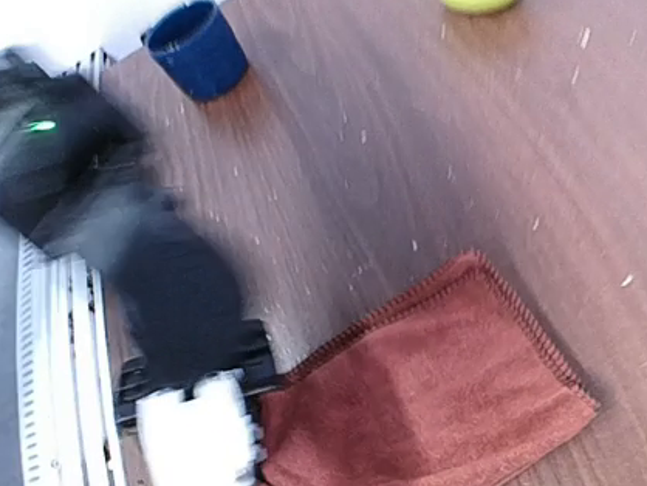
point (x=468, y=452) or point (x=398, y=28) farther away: Point (x=398, y=28).
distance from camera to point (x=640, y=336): 30cm.
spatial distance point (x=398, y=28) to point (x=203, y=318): 44cm.
